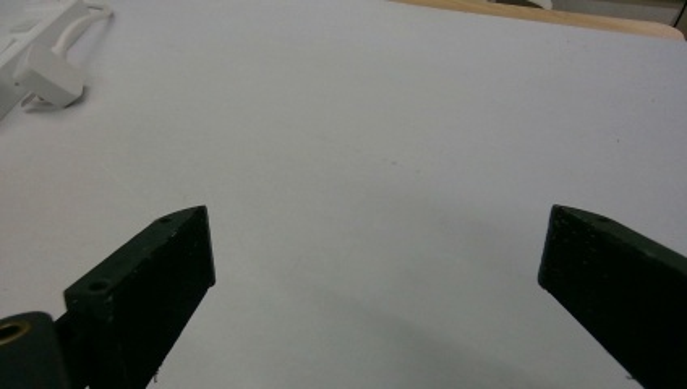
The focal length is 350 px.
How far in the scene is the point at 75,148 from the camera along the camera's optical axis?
223 mm

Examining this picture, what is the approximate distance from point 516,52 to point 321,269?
0.798 ft

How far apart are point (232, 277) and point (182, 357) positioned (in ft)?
0.117

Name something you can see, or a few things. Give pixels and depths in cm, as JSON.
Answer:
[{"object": "plug", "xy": [51, 83], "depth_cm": 23.9}]

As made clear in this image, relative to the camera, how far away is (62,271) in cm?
16.1

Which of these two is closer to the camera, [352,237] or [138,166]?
[352,237]

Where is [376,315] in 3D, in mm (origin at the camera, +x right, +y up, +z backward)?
(14, -49, -141)

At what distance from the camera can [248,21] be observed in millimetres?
347

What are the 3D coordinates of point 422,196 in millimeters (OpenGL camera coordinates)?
(41, -1, -182)

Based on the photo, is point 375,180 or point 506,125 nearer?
point 375,180

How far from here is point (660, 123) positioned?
213 millimetres

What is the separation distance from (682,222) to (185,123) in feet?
0.921

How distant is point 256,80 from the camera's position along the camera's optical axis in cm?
26.9

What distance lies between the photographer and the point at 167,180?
7.82 inches

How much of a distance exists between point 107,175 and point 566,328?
24.1cm

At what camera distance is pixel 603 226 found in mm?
78

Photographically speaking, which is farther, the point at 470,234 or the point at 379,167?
the point at 379,167

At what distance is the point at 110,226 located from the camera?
0.178m
